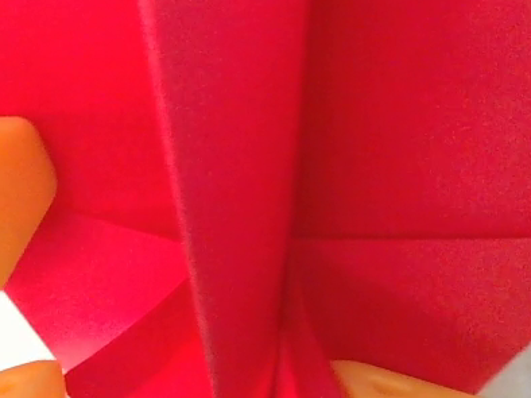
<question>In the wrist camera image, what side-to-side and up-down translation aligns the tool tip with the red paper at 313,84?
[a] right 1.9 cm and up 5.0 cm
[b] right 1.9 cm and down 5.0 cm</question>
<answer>a</answer>
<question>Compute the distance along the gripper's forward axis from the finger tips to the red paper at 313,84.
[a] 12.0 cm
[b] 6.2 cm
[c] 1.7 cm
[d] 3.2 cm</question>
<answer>c</answer>
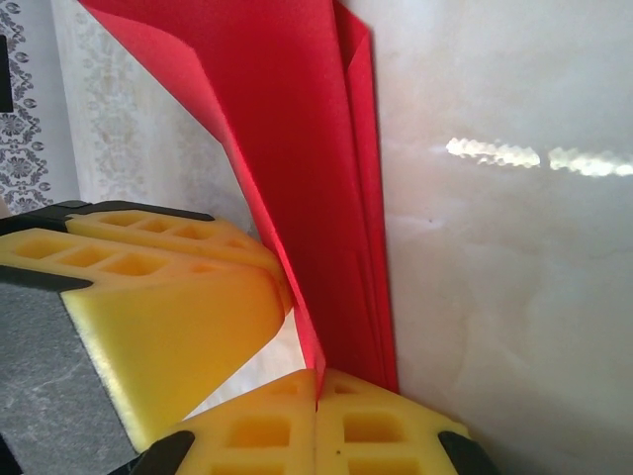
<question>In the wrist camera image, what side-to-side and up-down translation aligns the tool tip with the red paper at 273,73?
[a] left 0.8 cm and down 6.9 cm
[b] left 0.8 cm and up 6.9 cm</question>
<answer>b</answer>
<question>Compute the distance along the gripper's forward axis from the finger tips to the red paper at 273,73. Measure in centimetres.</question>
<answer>0.7 cm</answer>
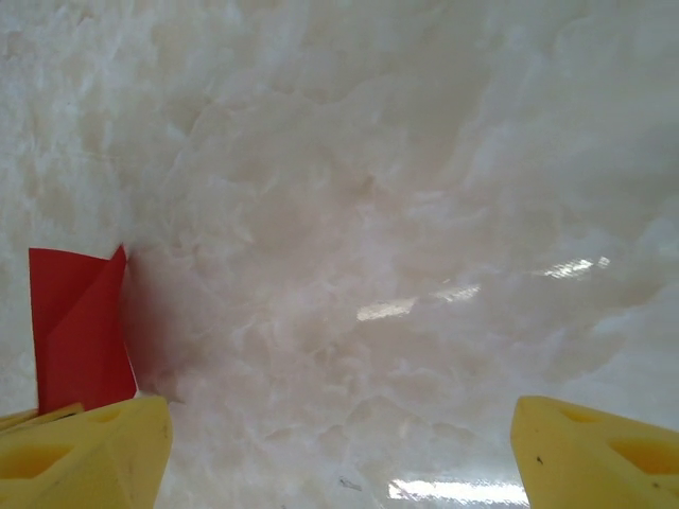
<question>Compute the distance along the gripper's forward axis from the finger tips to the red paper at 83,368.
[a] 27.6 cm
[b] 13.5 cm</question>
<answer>b</answer>
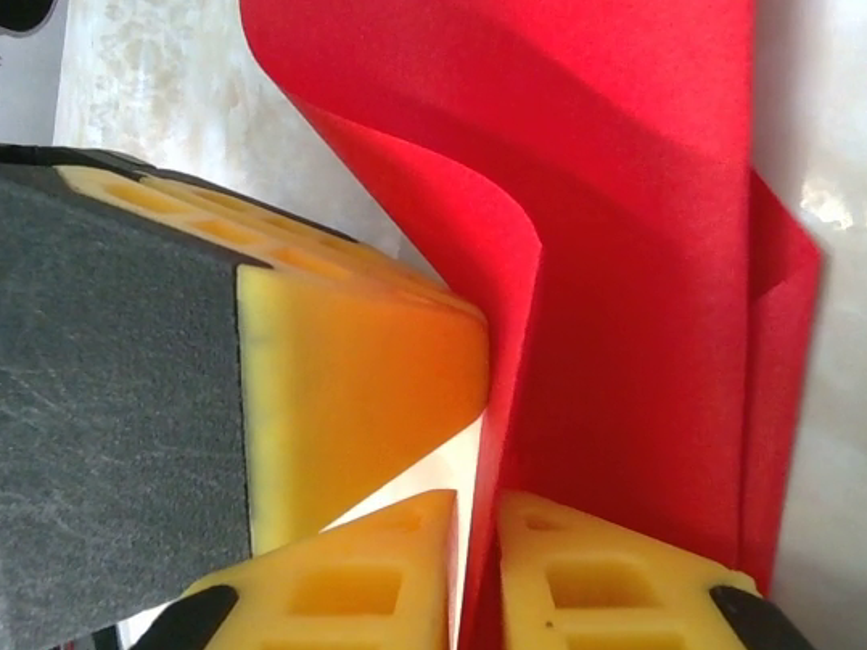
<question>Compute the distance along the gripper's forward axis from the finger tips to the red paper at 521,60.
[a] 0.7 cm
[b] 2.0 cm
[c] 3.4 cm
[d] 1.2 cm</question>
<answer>c</answer>
